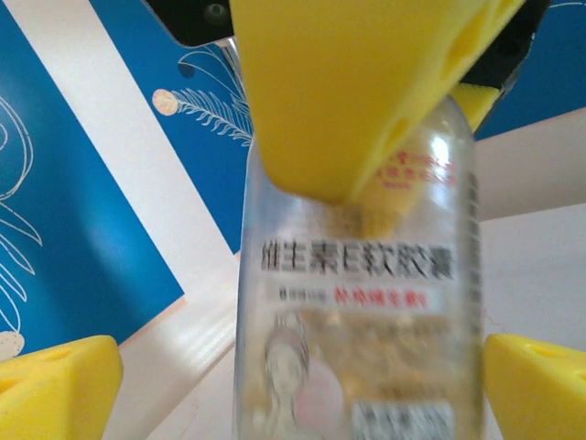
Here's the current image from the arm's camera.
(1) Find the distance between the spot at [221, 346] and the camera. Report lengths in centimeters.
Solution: Roughly 64.4 centimetres from the viewpoint.
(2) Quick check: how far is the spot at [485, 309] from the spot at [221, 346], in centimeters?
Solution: My estimate is 43.7 centimetres.
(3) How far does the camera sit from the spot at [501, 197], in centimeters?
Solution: 64.7 centimetres from the camera.
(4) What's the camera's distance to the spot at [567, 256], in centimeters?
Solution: 44.2 centimetres or so.
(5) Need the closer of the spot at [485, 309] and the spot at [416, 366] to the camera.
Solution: The spot at [416, 366] is in front.
